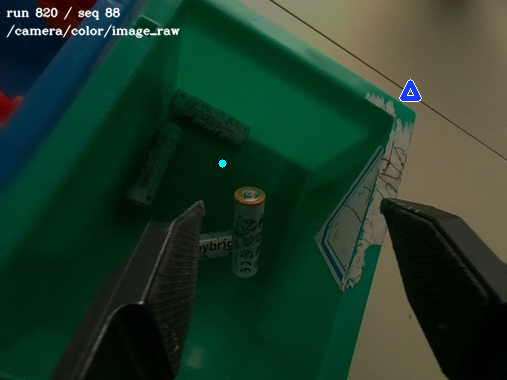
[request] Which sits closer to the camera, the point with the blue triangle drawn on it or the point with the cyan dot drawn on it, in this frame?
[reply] point with the cyan dot drawn on it
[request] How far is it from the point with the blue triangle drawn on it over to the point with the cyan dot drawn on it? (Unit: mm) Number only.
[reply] 189
